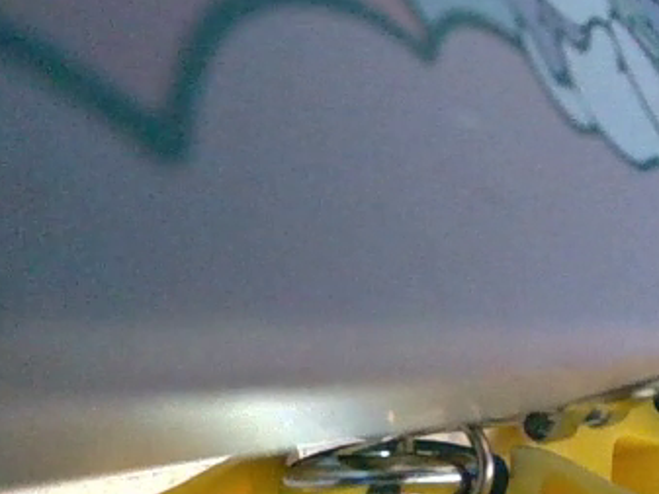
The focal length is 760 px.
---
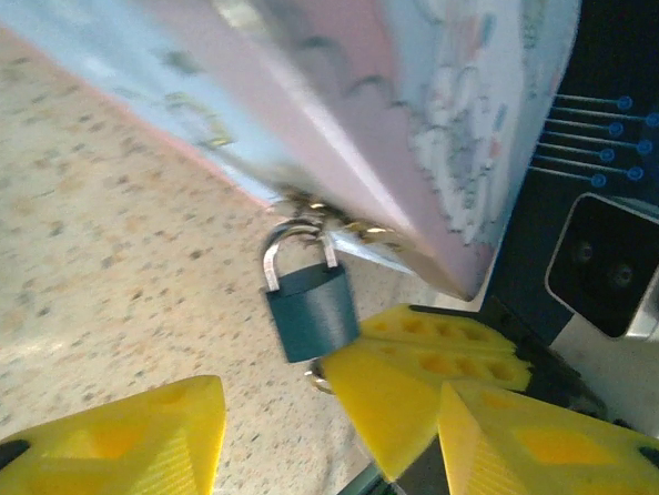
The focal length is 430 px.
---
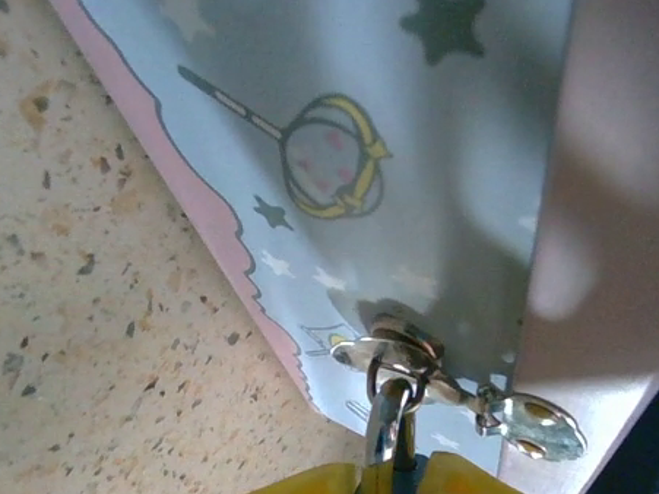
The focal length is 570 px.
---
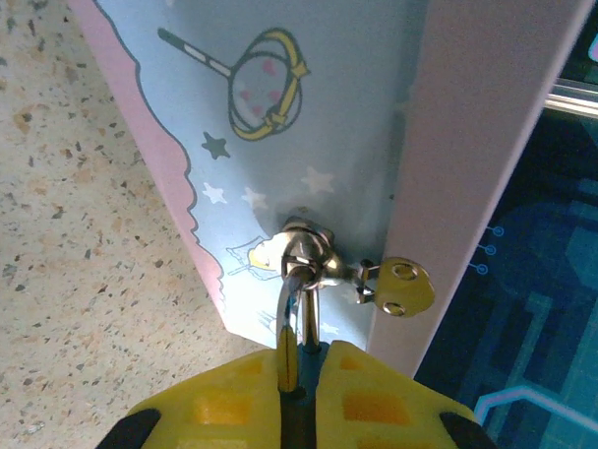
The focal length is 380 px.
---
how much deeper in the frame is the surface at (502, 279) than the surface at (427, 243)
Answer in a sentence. Taking the surface at (427, 243) as the reference, the surface at (502, 279) is farther away by 586 mm.
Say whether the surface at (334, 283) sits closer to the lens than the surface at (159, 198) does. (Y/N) Y.
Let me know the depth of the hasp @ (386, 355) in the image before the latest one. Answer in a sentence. The camera is separated from the hasp @ (386, 355) in the image before the latest one by 102 mm.
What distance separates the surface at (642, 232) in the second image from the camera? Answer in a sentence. In camera coordinates, the surface at (642, 232) in the second image has a depth of 138 mm.
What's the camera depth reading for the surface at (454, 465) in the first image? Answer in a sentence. The camera sees the surface at (454, 465) in the first image at a depth of 82 mm.
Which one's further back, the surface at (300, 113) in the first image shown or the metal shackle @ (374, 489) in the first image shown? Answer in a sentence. Of the surface at (300, 113) in the first image shown and the metal shackle @ (374, 489) in the first image shown, the more remote from the camera is the metal shackle @ (374, 489) in the first image shown.
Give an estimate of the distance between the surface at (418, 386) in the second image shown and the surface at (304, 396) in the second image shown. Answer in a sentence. Taking depth into account, the surface at (418, 386) in the second image shown and the surface at (304, 396) in the second image shown are 130 mm apart.
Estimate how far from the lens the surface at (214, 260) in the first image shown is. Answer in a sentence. Measured from the camera, the surface at (214, 260) in the first image shown is 32 mm away.
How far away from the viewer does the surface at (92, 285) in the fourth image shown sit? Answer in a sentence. Measured from the camera, the surface at (92, 285) in the fourth image shown is 117 mm away.
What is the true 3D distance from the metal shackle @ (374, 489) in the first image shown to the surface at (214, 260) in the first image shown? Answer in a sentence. A string stretched from the metal shackle @ (374, 489) in the first image shown to the surface at (214, 260) in the first image shown would measure 55 mm.
